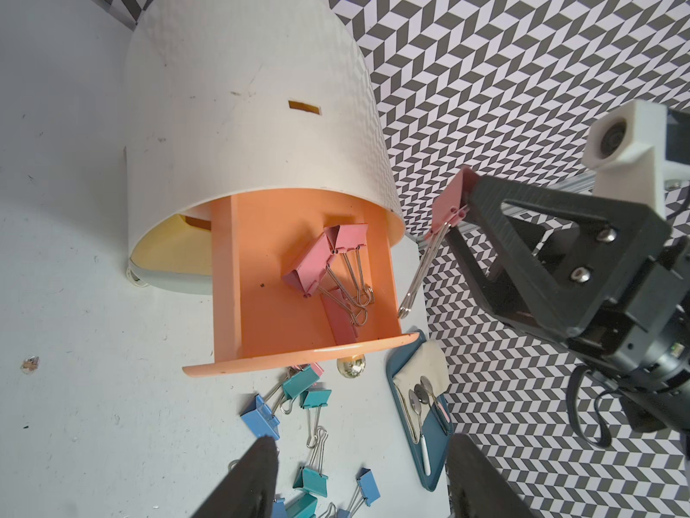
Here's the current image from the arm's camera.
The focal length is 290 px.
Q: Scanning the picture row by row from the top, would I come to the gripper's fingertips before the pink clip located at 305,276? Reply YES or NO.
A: NO.
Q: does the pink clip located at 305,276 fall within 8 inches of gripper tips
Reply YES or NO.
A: YES.
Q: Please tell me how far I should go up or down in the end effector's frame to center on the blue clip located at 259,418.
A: 8.7 inches down.
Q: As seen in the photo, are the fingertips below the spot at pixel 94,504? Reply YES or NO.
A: NO.
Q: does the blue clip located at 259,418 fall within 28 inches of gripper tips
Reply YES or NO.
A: YES.
